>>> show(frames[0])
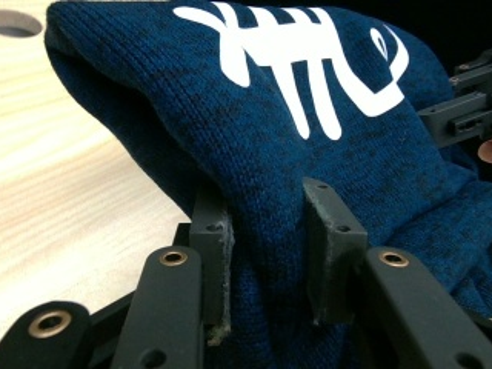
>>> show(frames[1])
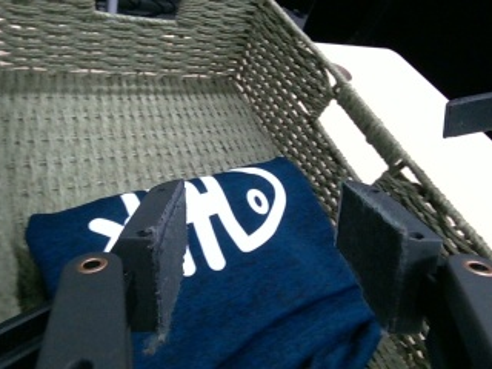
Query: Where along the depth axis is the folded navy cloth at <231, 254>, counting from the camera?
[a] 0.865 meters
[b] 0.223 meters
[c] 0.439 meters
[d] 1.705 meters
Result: [b] 0.223 meters
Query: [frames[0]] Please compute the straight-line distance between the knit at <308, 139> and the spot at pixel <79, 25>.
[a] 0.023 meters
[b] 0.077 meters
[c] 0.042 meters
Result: [b] 0.077 meters
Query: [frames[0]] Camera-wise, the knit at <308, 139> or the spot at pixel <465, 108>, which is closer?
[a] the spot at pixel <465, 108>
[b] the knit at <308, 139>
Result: [b] the knit at <308, 139>
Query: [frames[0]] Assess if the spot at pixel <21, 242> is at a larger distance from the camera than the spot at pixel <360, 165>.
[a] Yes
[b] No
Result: [a] Yes
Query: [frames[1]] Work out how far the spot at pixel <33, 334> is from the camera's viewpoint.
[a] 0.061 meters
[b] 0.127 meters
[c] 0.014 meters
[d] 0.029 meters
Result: [a] 0.061 meters
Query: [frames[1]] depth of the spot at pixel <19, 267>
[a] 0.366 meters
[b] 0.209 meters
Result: [b] 0.209 meters
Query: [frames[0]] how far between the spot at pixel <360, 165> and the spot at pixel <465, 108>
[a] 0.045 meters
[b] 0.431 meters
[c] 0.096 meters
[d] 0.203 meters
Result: [c] 0.096 meters
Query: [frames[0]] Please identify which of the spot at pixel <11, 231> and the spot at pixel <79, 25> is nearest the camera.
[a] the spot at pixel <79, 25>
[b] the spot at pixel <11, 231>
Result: [a] the spot at pixel <79, 25>
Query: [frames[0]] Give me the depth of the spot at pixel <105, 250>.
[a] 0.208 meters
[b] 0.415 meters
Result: [a] 0.208 meters
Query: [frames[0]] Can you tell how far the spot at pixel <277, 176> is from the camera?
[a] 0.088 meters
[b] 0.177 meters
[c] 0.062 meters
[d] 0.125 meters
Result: [a] 0.088 meters
